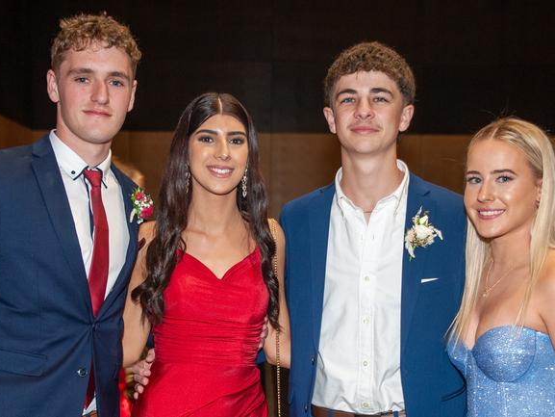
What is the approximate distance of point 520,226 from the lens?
2.79 m

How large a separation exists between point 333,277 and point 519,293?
0.87 meters

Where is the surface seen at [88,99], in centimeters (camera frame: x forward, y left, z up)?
(274, 76, 44)

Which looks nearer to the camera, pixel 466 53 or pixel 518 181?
pixel 518 181

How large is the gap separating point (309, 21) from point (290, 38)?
34cm

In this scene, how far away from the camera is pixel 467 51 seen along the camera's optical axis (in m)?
9.30

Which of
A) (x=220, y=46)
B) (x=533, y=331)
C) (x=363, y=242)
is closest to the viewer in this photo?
(x=533, y=331)

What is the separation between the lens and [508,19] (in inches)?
364

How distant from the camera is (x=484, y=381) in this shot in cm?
265

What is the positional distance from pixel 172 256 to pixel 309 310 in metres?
0.70

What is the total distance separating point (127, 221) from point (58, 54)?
749 mm

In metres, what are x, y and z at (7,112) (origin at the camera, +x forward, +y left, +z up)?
(8.56, 3.38, 1.20)

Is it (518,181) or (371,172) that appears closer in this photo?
(518,181)

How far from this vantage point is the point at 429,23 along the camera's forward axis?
927cm

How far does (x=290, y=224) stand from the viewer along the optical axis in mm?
3394

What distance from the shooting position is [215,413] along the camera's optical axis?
3067 mm

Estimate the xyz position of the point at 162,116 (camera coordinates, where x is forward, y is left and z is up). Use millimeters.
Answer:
(9395, 1589, 1271)

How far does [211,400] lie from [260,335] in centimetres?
40

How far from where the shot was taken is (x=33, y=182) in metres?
2.51

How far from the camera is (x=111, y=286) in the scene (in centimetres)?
272

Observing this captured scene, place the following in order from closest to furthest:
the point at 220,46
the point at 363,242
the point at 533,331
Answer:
1. the point at 533,331
2. the point at 363,242
3. the point at 220,46

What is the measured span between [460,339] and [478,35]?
7360mm

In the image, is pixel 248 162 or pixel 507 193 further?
pixel 248 162
